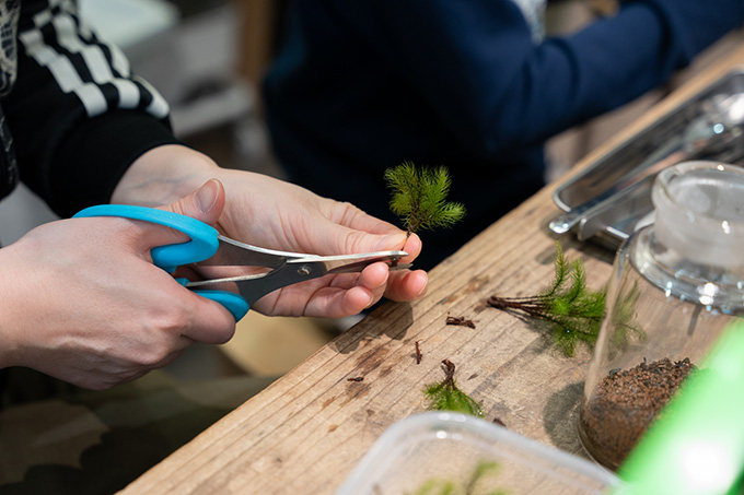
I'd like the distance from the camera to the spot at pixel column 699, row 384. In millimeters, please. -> 447
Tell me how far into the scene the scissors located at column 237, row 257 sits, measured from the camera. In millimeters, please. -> 530
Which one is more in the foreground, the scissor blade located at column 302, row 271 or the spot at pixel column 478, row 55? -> scissor blade located at column 302, row 271
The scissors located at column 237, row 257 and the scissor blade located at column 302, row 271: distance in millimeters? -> 34
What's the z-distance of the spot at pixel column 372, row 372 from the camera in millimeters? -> 493
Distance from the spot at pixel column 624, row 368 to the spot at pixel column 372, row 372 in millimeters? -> 116
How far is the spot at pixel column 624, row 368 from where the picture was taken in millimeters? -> 470
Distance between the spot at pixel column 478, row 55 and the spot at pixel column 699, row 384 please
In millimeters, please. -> 350
